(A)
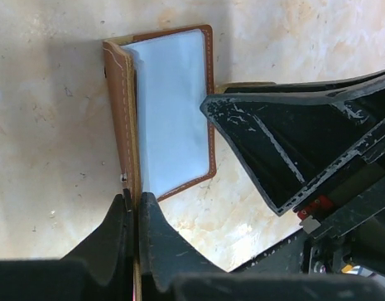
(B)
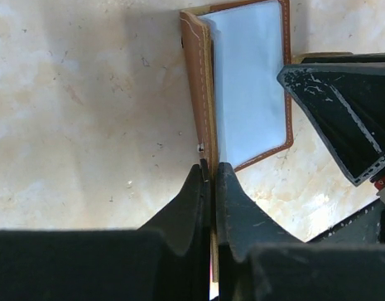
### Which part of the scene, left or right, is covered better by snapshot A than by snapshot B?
right

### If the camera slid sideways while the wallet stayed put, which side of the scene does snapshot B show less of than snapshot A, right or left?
right

